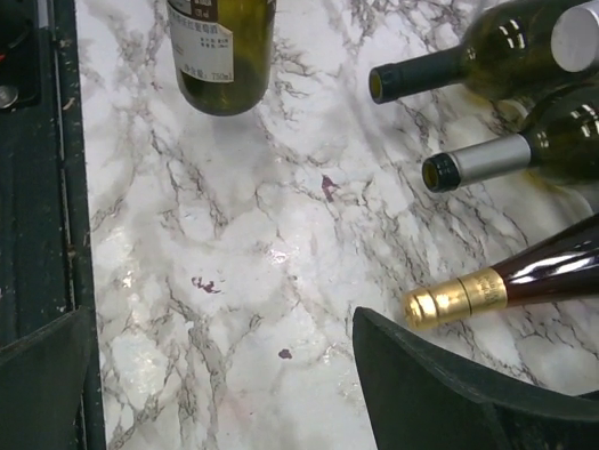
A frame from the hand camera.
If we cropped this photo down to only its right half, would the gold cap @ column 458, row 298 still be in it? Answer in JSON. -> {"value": "yes"}
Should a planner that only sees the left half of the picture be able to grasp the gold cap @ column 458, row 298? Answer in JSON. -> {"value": "no"}
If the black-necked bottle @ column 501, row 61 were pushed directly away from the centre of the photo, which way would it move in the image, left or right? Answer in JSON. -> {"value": "right"}
